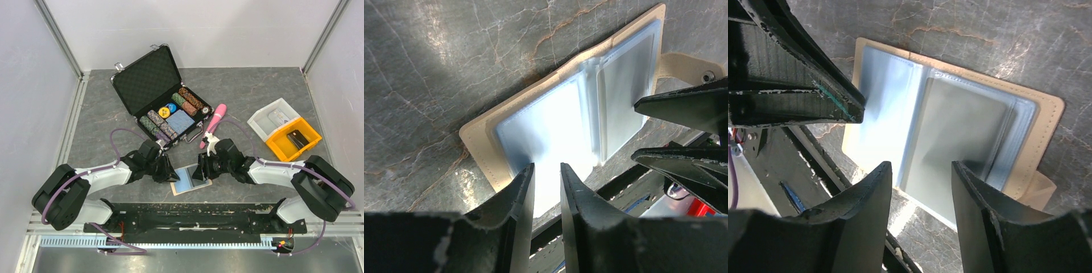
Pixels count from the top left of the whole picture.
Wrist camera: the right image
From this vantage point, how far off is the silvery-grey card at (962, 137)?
about 15.1 cm
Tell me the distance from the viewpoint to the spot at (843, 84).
about 17.9 cm
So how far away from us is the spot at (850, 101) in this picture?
about 17.4 cm
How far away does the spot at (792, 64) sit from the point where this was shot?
about 15.3 cm
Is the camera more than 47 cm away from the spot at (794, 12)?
nope
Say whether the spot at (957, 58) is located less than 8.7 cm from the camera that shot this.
nope
